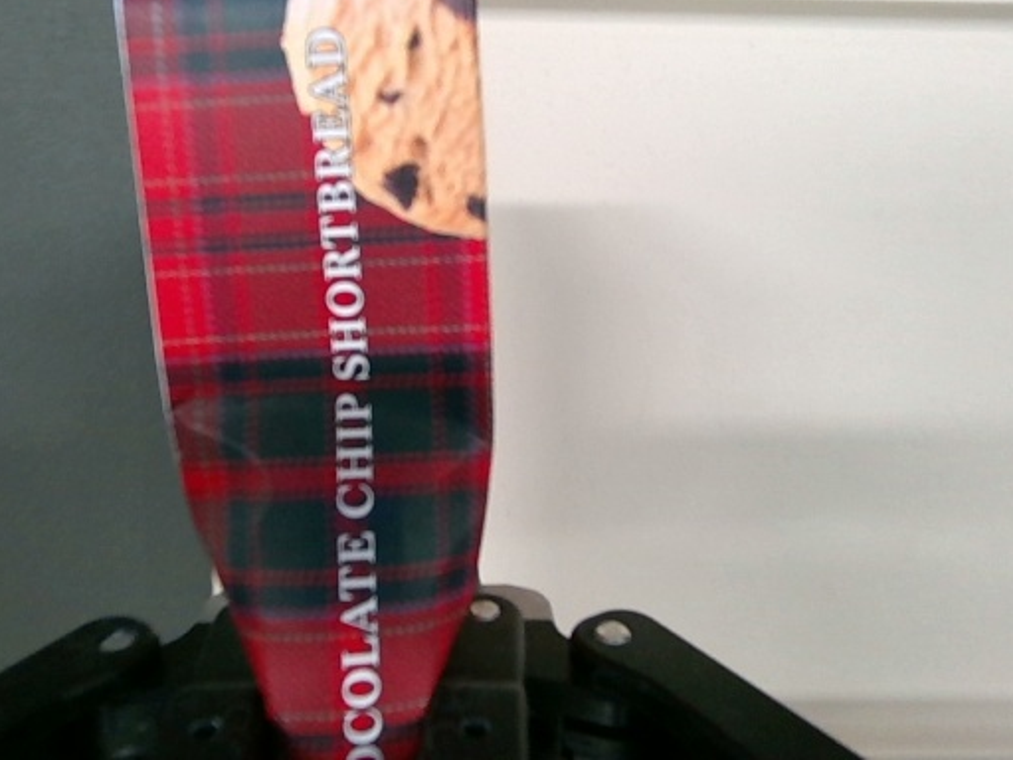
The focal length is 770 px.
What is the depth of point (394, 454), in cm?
8.1
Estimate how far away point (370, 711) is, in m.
0.085
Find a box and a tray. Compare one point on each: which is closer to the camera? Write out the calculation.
Box: at (325, 367), depth ≈ 8.0 cm
Tray: at (768, 345), depth ≈ 27.8 cm
Comparison: 8.0 < 27.8
Answer: box
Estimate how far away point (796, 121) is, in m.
0.272
